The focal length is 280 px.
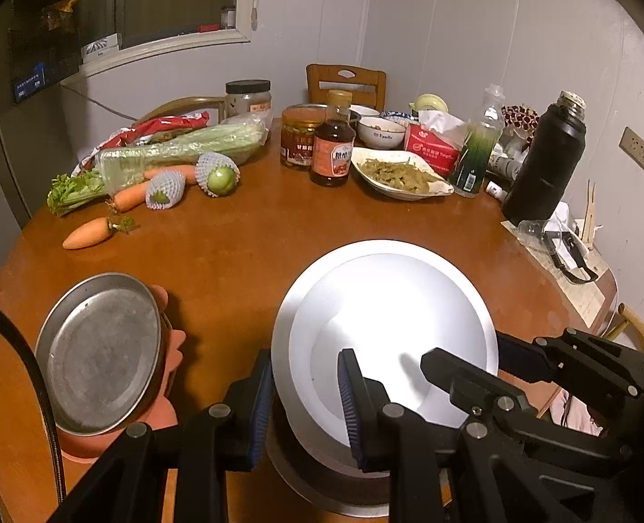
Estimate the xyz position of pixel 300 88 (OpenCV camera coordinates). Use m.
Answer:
(-0.102, -0.932, 1.286)

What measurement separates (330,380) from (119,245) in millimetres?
324

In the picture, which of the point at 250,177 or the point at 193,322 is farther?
the point at 250,177

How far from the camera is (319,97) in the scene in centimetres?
112.9

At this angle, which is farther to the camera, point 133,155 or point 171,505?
point 133,155

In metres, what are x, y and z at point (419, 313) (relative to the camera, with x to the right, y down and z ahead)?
(0.057, 0.030, 0.155)

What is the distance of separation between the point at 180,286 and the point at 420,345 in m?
0.235

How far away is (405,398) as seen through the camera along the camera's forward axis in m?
0.143

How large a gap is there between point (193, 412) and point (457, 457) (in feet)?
0.636

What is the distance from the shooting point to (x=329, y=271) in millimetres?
133

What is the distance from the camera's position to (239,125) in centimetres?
41.4

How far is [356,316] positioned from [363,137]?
51.2 centimetres

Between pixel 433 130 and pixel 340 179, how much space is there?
10.60 inches

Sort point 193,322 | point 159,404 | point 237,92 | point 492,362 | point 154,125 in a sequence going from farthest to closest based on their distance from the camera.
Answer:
point 237,92, point 154,125, point 193,322, point 159,404, point 492,362

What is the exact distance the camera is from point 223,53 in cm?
98.6

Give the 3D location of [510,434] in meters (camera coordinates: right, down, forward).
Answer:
(0.065, 0.056, 0.065)

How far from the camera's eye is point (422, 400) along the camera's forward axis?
0.464 ft

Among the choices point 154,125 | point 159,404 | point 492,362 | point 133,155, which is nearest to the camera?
point 492,362

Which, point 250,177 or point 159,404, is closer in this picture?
point 159,404

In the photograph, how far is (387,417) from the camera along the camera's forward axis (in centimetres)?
7.2

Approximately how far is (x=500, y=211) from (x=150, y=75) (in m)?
1.422

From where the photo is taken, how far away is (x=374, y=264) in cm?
14.4

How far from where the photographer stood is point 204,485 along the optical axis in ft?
0.144
